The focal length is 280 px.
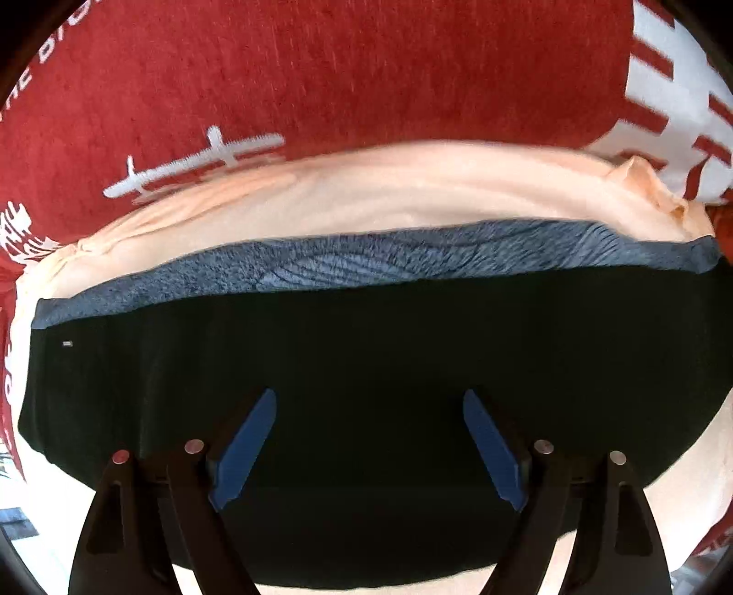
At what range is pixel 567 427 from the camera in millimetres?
106

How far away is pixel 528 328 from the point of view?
0.434ft

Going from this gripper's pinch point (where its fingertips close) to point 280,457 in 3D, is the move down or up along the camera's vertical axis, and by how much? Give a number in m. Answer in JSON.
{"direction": "down", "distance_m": 0.036}

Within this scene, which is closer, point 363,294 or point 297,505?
point 297,505

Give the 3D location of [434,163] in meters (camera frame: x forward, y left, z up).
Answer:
(0.143, -0.037, 0.085)

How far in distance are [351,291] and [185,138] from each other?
0.127 m

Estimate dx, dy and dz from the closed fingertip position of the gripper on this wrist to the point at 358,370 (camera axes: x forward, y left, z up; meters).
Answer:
(0.005, 0.005, 0.006)

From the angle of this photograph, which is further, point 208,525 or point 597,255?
point 597,255

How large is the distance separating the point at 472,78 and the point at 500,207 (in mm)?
75

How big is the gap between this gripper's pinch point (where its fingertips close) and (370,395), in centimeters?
0.5

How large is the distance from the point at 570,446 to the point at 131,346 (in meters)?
0.292

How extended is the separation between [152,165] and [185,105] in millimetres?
49

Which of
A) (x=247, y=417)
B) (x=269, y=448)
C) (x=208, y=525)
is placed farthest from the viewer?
(x=269, y=448)

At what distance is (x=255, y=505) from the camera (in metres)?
0.108

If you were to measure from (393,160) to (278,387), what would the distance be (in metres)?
0.140

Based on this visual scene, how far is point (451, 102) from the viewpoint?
108 mm

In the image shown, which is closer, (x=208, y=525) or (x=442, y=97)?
(x=208, y=525)

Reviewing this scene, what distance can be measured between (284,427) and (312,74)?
16.3cm

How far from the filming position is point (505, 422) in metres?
0.082

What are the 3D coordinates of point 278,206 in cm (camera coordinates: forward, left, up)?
(16.1, 5.6, 6.5)

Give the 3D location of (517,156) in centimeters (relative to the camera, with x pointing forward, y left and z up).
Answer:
(13.6, -9.1, 9.4)

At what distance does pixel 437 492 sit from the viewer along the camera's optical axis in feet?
0.338

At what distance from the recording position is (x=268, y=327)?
0.152 meters

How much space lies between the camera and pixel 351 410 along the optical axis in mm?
127

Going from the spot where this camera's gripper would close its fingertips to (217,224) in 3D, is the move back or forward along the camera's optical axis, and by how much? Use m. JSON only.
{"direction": "forward", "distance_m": 0.036}

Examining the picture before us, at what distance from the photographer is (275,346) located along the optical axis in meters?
0.146

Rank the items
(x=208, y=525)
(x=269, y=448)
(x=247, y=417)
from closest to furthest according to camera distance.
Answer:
(x=208, y=525) < (x=247, y=417) < (x=269, y=448)
